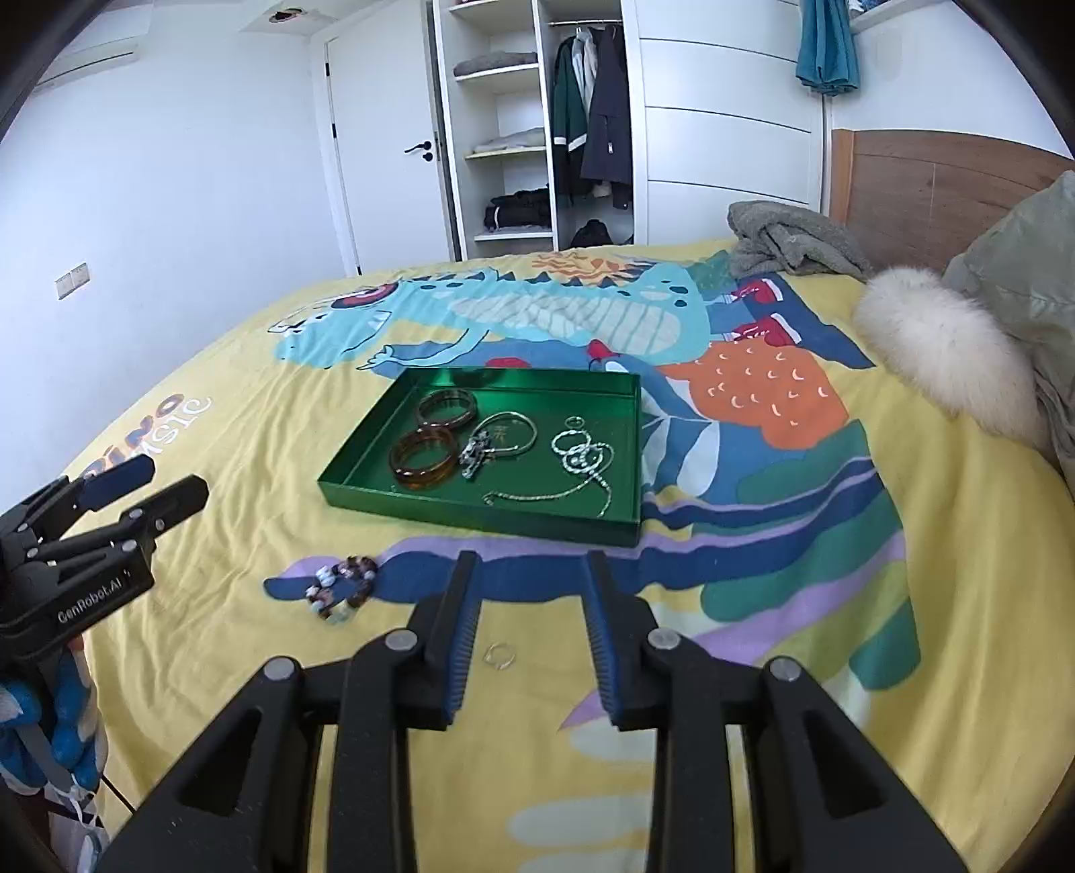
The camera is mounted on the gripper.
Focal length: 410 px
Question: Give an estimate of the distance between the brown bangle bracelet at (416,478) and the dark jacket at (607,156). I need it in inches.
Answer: 56.6 inches

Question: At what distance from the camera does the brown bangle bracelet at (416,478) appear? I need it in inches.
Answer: 15.5 inches

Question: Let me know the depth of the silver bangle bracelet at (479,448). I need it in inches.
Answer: 16.5 inches

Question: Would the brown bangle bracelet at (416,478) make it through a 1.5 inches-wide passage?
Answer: no

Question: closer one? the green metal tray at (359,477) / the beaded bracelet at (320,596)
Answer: the beaded bracelet

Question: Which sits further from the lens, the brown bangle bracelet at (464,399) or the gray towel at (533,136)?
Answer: the gray towel

